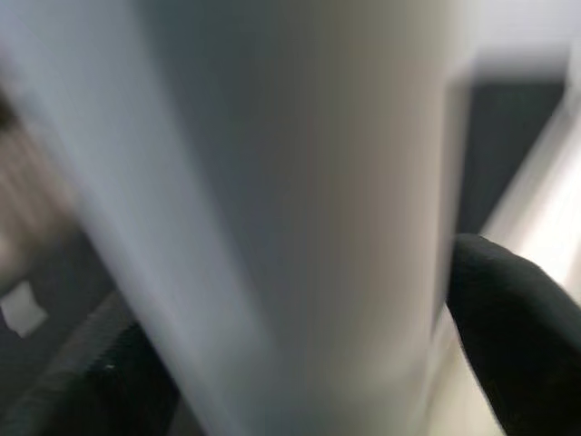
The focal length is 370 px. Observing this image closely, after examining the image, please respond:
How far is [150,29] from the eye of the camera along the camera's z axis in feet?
0.14

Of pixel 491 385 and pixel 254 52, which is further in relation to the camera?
pixel 491 385

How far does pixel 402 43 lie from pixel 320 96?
13 millimetres

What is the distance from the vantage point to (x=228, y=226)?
5.5 cm

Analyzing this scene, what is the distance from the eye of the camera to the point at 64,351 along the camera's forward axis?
6.1 cm

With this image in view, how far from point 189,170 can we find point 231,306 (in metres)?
0.02

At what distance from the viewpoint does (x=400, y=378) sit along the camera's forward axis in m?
0.07

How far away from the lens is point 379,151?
0.05 metres

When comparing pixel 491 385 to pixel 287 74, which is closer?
pixel 287 74

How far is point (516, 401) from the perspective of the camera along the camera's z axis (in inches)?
2.50

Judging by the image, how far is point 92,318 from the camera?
6.7cm

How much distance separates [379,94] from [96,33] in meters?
0.04

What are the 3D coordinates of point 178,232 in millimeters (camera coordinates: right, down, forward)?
(-17, 3, 57)

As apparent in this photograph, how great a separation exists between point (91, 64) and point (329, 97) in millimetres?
30

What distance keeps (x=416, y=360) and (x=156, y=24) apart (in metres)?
0.07

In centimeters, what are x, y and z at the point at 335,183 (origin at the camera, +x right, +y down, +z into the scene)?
(0.6, -0.4, 5.3)

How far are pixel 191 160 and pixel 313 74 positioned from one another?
20 mm

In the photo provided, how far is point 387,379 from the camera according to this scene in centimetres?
6.9

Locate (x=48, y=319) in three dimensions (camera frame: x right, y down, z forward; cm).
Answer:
(-14.9, 6.4, 22.4)

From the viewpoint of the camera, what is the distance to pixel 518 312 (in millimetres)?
64
